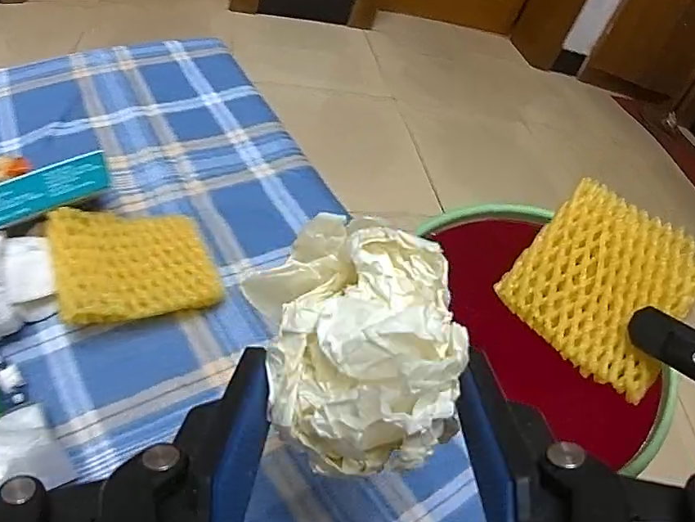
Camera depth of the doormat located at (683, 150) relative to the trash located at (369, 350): farther.
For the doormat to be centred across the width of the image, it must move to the left.
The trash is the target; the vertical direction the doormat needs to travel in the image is down.
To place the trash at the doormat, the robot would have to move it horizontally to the right in the image.
